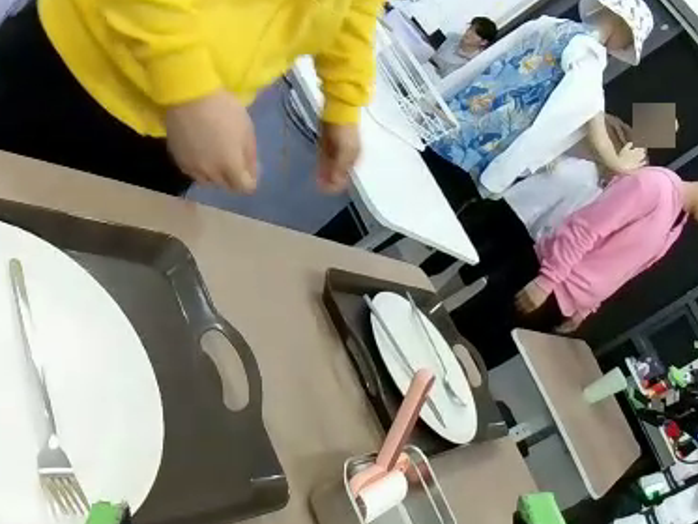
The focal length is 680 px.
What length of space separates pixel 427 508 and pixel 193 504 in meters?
0.321

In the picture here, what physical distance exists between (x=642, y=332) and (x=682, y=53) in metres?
1.775

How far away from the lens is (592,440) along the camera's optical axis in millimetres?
2135

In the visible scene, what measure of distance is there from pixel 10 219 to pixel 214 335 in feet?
0.782

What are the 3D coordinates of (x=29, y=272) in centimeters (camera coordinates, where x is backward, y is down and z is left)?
(-48.7, 0.4, 24.7)

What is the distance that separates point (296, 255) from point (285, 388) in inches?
9.62

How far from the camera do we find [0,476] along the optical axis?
37.4 cm

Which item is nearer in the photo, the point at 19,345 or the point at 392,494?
the point at 19,345

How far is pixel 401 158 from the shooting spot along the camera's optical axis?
1721mm

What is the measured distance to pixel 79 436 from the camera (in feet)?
1.452

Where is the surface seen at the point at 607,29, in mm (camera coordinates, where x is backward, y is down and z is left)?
(-2034, -771, -842)

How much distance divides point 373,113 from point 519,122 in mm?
607

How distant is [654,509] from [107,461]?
1914mm

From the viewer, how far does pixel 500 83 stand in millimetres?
2166

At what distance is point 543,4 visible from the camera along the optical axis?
419.9 cm

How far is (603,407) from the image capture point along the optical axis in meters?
2.522

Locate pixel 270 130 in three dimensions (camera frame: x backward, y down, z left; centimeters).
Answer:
(-321.4, -63.7, 37.2)

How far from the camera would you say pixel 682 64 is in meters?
3.819

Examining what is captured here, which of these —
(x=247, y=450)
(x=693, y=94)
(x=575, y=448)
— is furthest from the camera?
(x=693, y=94)

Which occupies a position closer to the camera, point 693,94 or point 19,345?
point 19,345

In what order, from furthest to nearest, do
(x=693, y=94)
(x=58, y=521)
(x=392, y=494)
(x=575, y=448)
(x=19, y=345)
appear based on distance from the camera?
1. (x=693, y=94)
2. (x=575, y=448)
3. (x=392, y=494)
4. (x=19, y=345)
5. (x=58, y=521)

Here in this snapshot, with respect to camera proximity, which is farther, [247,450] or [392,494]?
[392,494]

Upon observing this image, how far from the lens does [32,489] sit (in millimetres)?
388
